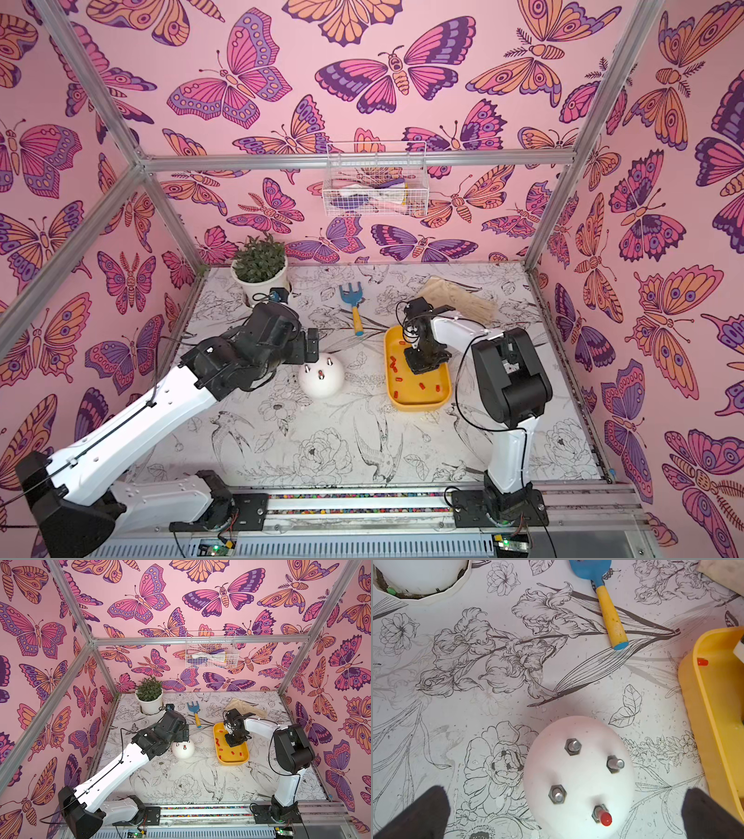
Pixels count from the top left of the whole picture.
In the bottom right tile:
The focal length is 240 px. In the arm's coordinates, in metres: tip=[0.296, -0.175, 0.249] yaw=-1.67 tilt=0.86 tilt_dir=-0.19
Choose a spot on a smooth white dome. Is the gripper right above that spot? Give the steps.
Smooth white dome: at (580, 829)
Going straight down, the gripper lands at: (551, 783)
Gap right in the picture ≈ 0.027 m
Gap up in the picture ≈ -0.035 m
Picture right, in the arm's axes = (cos(yaw), sin(yaw)) = (cos(-1.67), sin(-1.67)) = (-0.099, -0.995)
Picture up, in the arm's axes = (-sin(yaw), cos(yaw)) = (0.995, -0.099)
Move = gap right × picture right + gap up × picture up = 0.027 × (-0.099, -0.995) + (-0.035) × (0.995, -0.099) = (-0.037, -0.023) m
Target = tip + move = (0.296, -0.175) + (-0.037, -0.023) = (0.259, -0.198) m
Length of the move = √((-0.037)² + (-0.023)²) = 0.044 m
Lined up (within 0.02 m)? 0.044 ≥ 0.02, so no
